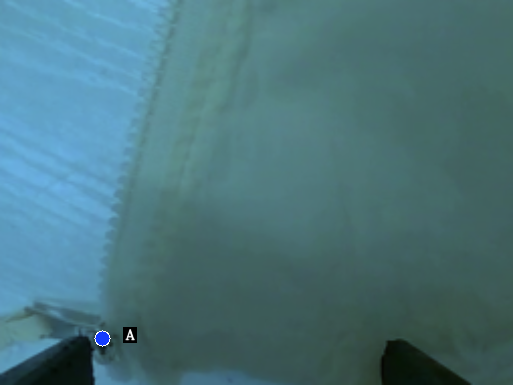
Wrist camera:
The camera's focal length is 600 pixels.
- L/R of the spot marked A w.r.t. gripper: Left
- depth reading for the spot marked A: 17 cm
